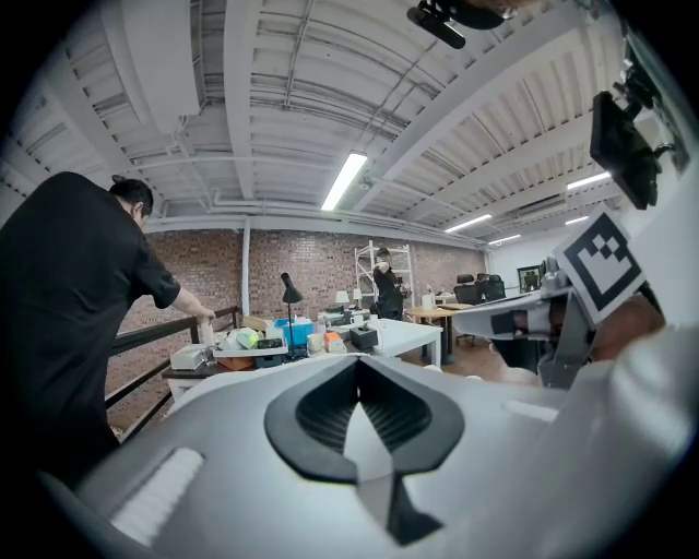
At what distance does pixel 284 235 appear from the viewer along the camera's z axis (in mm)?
2951

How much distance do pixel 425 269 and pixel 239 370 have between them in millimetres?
4564

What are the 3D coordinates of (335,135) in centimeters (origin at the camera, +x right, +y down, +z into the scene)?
(-22.6, -172.9, 166.3)

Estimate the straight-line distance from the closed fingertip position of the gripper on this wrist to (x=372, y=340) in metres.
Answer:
0.93

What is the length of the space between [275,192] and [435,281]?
14.817 ft

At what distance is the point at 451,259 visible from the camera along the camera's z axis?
16.509 ft

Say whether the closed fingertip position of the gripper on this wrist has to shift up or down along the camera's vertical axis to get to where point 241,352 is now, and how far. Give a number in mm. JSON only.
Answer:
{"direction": "down", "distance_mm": 312}

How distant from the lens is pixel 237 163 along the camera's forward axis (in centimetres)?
151.0

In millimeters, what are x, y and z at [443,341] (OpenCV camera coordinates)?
(1253, 906, 2064)

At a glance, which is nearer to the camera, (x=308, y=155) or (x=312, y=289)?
(x=308, y=155)

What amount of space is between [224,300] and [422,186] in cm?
414.9

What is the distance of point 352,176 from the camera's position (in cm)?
170.3

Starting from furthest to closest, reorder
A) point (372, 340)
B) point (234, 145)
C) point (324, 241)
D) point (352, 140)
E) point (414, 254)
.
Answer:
point (414, 254), point (324, 241), point (352, 140), point (234, 145), point (372, 340)

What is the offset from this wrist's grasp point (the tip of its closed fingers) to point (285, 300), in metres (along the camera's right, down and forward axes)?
(-0.442, 0.100, 0.887)

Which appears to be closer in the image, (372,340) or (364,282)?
(372,340)

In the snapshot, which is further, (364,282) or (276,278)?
(364,282)

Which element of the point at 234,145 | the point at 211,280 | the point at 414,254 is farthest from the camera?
the point at 414,254

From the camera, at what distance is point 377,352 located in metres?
0.94

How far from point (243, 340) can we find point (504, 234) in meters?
6.90

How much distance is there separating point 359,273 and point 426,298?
163.3 cm

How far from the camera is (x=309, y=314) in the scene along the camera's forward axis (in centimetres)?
294.1

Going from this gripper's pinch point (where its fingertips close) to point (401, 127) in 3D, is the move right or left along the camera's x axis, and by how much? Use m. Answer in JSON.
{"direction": "right", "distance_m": 0.563}

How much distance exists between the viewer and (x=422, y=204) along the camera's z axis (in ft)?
11.25

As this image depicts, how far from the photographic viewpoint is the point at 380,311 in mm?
2005

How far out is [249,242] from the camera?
104.59 inches

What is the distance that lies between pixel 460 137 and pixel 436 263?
11.628 feet

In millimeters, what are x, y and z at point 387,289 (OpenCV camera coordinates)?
(399, 161, 1975)
